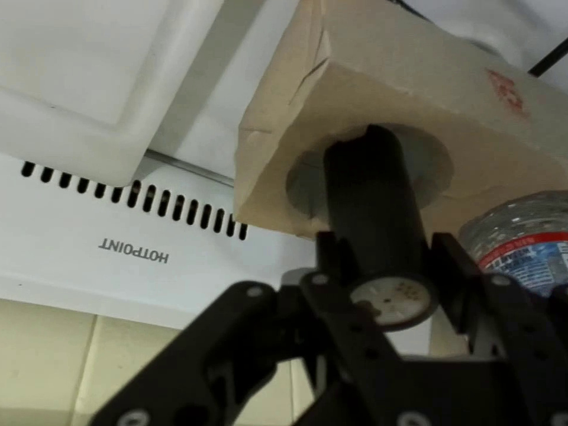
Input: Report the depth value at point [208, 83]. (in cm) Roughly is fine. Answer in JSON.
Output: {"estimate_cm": 28}
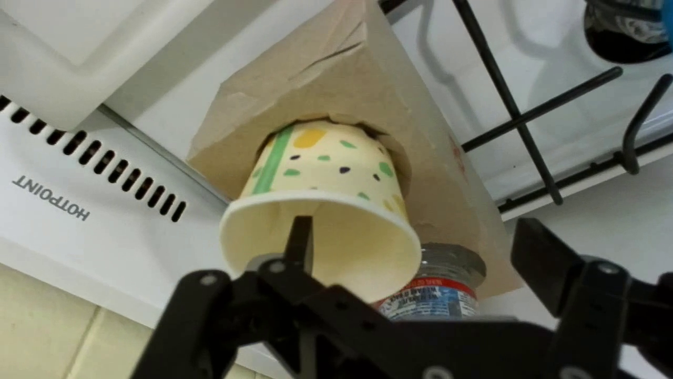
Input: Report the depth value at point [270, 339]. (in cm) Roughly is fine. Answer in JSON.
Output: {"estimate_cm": 12}
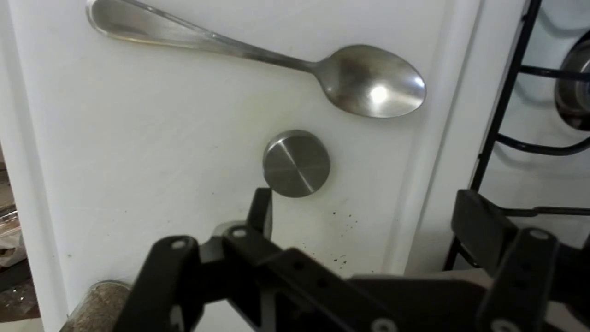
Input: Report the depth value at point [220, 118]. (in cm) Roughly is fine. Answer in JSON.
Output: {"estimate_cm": 22}
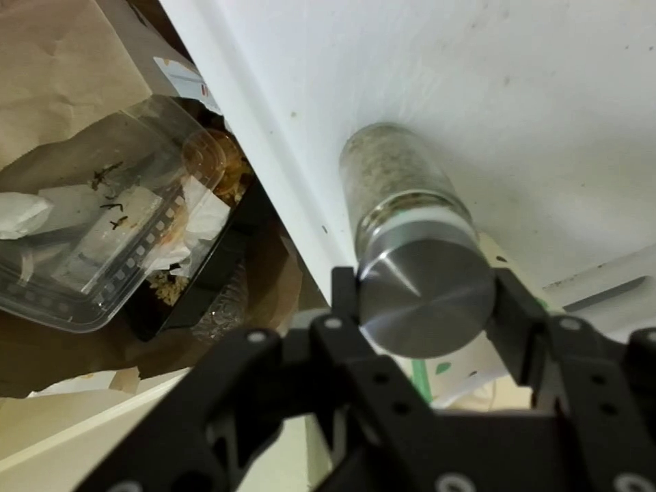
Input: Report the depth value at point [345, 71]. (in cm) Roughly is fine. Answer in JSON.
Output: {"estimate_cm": 22}
